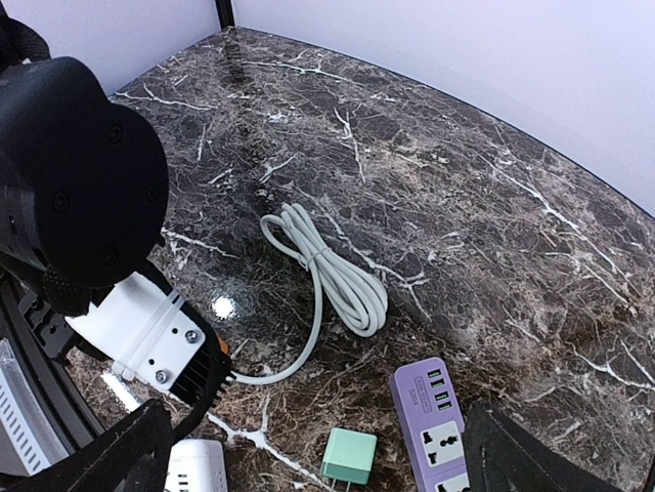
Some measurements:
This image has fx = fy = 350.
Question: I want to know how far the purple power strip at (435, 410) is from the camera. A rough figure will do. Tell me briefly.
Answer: Around 0.27 m.

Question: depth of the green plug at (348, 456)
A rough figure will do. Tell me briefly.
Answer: About 0.26 m from the camera.

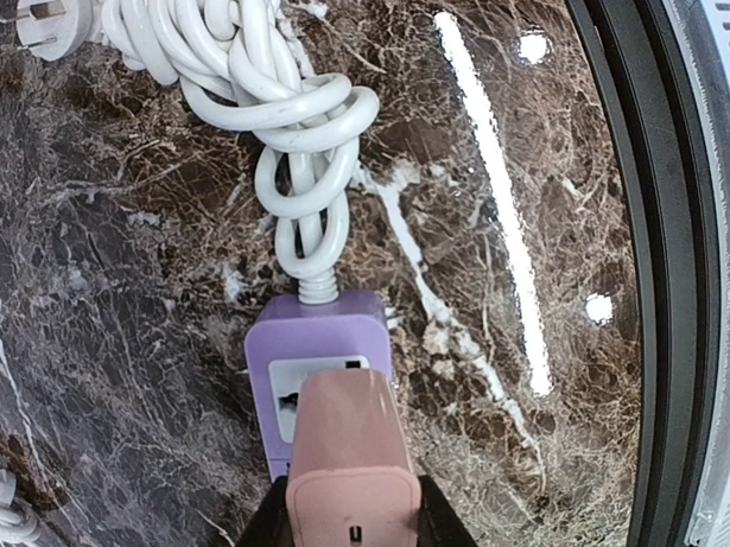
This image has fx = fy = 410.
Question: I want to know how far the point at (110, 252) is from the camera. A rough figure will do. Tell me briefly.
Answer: Around 0.15 m.

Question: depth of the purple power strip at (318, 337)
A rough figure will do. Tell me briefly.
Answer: About 0.13 m from the camera.

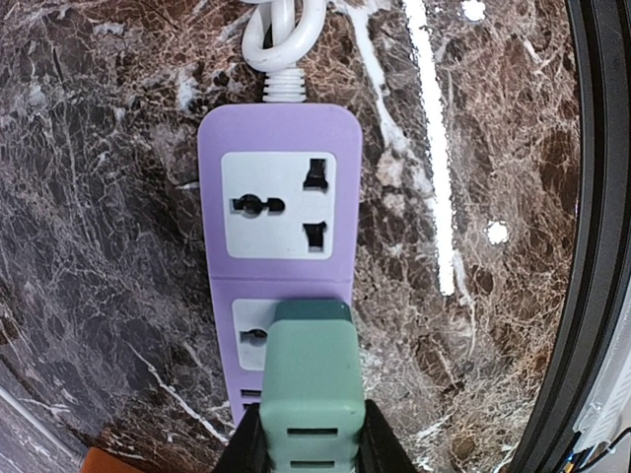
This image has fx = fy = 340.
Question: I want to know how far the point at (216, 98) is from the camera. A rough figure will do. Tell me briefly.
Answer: Around 0.12 m.

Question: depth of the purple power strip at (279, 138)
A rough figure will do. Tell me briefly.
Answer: About 0.09 m from the camera.

